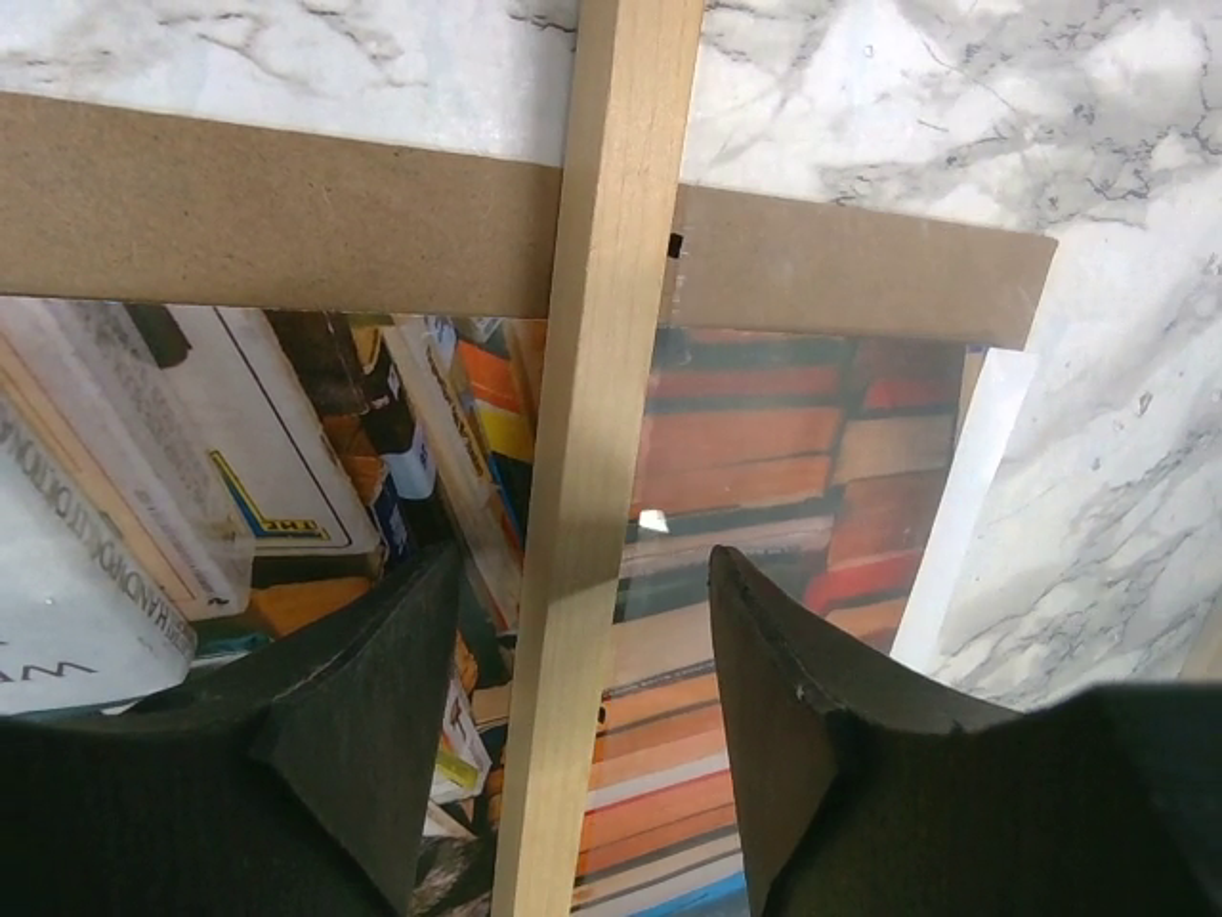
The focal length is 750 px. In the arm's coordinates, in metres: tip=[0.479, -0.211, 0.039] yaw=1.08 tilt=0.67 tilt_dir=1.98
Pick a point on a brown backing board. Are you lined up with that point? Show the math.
Brown backing board: at (167, 209)
Going straight down, the gripper lands at: (581, 560)
Gap right in the image: about -0.060 m
Gap up in the image: about 0.069 m
Image right, in the arm's axes = (cos(yaw), sin(yaw)) = (cos(1.08), sin(1.08)) = (0.471, 0.882)
Image up, in the arm's axes = (-sin(yaw), cos(yaw)) = (-0.882, 0.471)
Move = gap right * image right + gap up * image up = -0.060 * (0.471, 0.882) + 0.069 * (-0.882, 0.471) = (-0.089, -0.020) m
New position = tip + move = (0.479, -0.211) + (-0.089, -0.020) = (0.390, -0.231) m
Distance to move = sqrt((-0.089)^2 + (-0.020)^2) = 0.091 m
Lined up (within 0.02 m)? 0.091 >= 0.02, so no
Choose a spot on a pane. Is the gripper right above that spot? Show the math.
Pane: at (795, 449)
Going straight down, the gripper lands at: (581, 560)
Gap right in the image: about 0.061 m
Gap up in the image: about 0.011 m
Image right, in the arm's axes = (cos(yaw), sin(yaw)) = (cos(1.08), sin(1.08)) = (0.471, 0.882)
Image up, in the arm's axes = (-sin(yaw), cos(yaw)) = (-0.882, 0.471)
Move = gap right * image right + gap up * image up = 0.061 * (0.471, 0.882) + 0.011 * (-0.882, 0.471) = (0.019, 0.059) m
New position = tip + move = (0.479, -0.211) + (0.019, 0.059) = (0.498, -0.152) m
Distance to move = sqrt(0.019^2 + 0.059^2) = 0.062 m
Lined up (within 0.02 m)? 0.062 >= 0.02, so no
